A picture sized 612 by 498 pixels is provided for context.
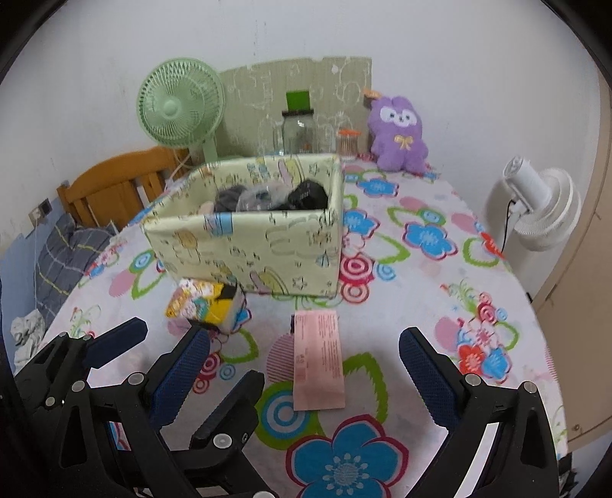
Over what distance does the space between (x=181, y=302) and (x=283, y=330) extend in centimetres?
10.6

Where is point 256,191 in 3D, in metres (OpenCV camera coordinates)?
(-0.051, -0.075, 0.237)

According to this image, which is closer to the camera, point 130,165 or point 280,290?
point 280,290

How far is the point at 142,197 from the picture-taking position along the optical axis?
2.452 ft

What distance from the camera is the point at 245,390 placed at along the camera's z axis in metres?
0.09

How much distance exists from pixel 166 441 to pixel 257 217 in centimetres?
20.5

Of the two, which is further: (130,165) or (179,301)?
(130,165)

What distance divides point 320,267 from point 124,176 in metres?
0.90

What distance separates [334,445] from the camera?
0.13 meters

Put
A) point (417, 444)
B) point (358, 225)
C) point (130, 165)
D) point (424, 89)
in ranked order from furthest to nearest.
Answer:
point (130, 165) → point (424, 89) → point (358, 225) → point (417, 444)

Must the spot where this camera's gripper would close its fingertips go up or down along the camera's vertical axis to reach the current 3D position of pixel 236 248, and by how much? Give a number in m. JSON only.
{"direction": "up", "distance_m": 0.049}

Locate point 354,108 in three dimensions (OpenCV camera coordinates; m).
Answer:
(0.133, -0.406, 0.518)

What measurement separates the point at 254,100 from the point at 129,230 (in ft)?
1.51

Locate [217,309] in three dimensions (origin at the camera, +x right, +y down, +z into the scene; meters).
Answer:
(-0.079, 0.042, 0.202)

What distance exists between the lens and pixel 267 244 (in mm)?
191

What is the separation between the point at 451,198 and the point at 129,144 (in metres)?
0.99

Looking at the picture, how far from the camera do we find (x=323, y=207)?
0.24 m

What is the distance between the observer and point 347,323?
21.0 centimetres

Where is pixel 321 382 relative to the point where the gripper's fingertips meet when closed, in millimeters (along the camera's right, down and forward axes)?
(12, 56, 35)

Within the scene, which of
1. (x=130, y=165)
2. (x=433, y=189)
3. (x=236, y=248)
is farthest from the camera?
(x=130, y=165)

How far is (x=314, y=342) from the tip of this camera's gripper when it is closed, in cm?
6.8

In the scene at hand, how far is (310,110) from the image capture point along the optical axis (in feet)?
1.41

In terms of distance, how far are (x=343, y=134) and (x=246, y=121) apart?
287mm

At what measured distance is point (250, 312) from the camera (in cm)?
22.9

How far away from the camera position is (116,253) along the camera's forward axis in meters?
0.34

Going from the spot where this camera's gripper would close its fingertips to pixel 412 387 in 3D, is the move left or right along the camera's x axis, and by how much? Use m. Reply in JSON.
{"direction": "right", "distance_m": 0.086}

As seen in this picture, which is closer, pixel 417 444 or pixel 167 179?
pixel 417 444
